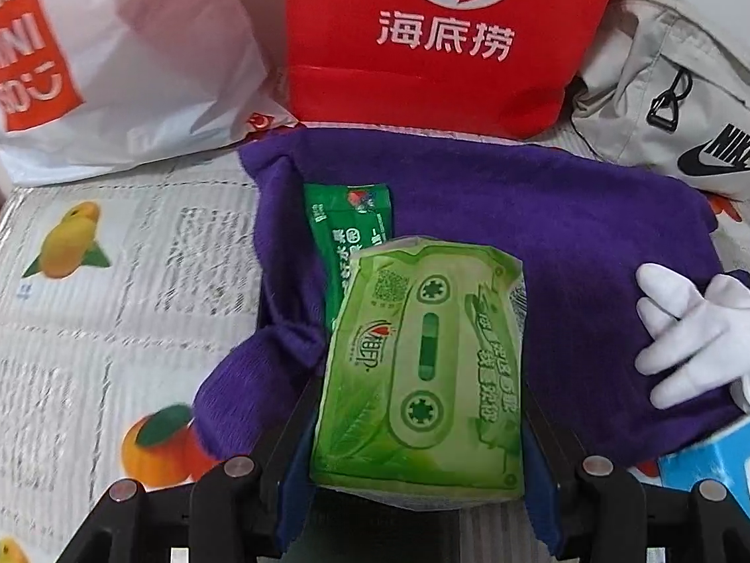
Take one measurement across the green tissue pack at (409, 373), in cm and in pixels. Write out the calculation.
Real size ≈ 5.1 cm
Opposite edges: (326, 372), (519, 375)
Size in the image = sqrt((519 - 326)^2 + (375 - 372)^2) = 193 px
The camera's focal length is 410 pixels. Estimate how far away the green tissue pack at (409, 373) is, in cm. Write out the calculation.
Depth = focal length * real size / size in the image = 410 * 5.1 / 193 = 10.8 cm
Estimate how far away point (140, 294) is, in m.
0.205
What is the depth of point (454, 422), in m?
0.094
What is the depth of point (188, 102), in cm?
21.8
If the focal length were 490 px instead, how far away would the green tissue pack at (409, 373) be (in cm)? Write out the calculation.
Depth = focal length * real size / size in the image = 490 * 5.1 / 193 = 12.9 cm
